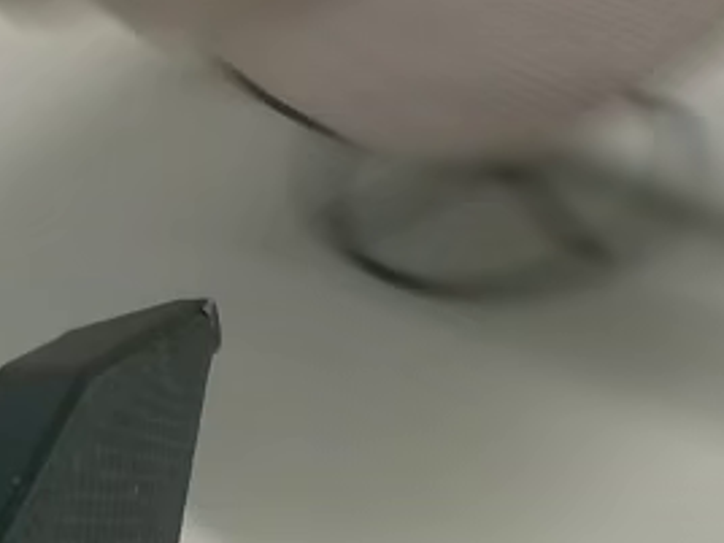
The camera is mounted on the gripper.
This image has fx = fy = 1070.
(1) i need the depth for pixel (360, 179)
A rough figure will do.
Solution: The depth is 334 mm.
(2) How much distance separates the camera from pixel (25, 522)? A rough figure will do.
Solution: That's 67 mm.
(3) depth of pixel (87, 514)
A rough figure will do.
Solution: Around 75 mm.
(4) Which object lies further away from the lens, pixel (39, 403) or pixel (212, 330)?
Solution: Pixel (212, 330) is the more distant one.
